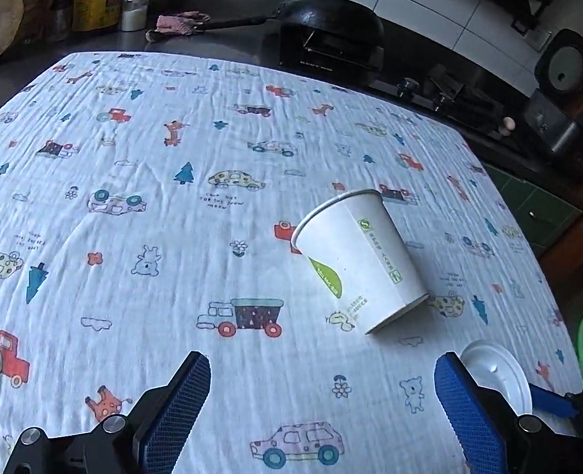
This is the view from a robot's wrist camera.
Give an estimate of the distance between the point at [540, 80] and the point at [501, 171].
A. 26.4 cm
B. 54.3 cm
B. 54.3 cm
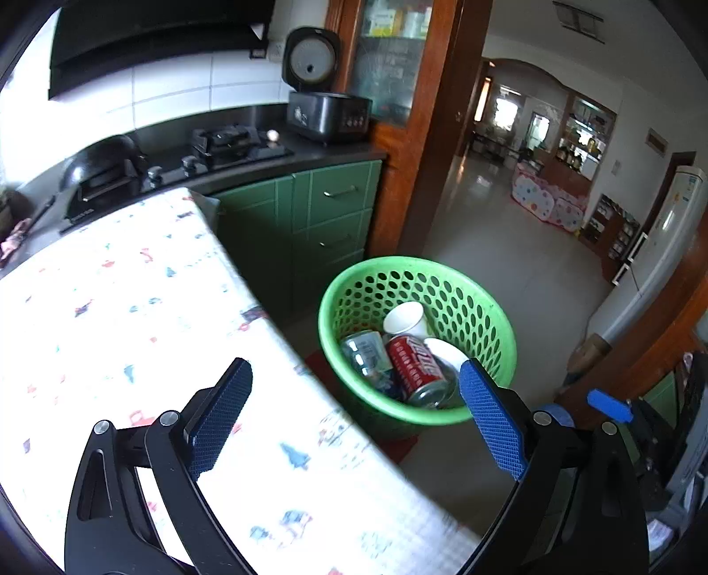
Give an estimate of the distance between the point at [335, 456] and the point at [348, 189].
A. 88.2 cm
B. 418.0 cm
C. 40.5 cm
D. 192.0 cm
A. 88.2 cm
